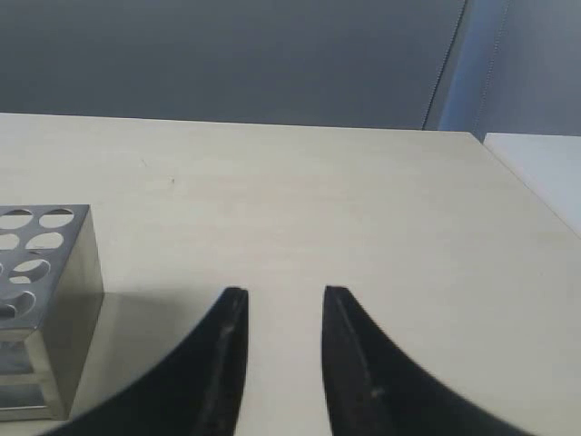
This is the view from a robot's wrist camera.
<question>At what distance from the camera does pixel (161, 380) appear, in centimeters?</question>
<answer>About 7.3 centimeters</answer>
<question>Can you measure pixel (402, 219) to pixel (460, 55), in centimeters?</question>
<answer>About 55.6 centimeters</answer>
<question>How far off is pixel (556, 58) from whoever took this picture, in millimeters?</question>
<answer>About 769 millimeters</answer>
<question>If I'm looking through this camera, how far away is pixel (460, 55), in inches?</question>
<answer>About 35.5 inches</answer>
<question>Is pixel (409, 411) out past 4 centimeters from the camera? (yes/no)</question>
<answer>Yes</answer>
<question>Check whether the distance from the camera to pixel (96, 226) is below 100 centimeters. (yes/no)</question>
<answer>Yes</answer>
